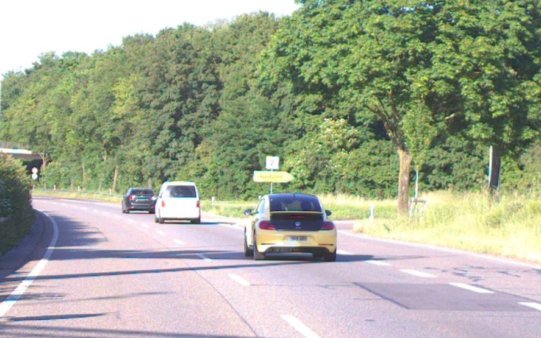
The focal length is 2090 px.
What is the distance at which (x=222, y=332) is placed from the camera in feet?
70.2

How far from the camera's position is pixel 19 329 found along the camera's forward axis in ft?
70.6

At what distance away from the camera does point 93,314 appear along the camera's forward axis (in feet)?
79.4

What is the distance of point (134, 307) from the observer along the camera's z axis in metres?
25.8

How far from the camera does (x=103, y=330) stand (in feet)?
71.0

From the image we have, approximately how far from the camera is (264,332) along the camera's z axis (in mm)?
21485

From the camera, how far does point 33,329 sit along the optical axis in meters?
21.5

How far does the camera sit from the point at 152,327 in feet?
72.6
